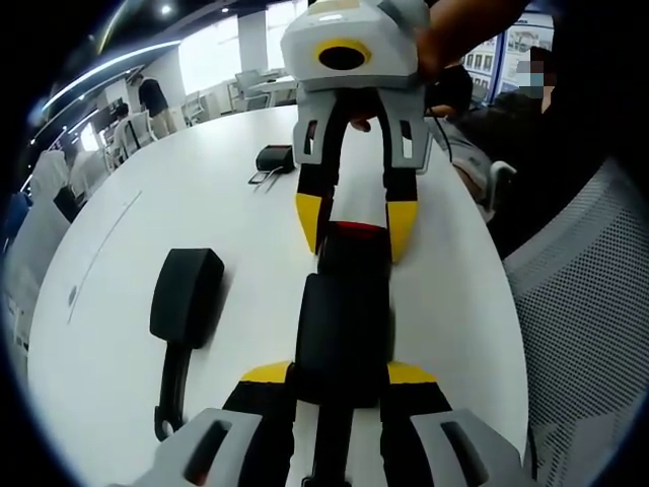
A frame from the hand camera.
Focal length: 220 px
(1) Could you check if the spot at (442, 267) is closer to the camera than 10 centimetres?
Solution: No.
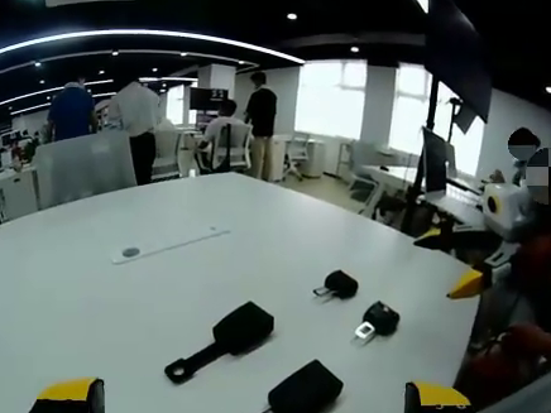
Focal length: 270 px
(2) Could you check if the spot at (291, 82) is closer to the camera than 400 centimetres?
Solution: No.
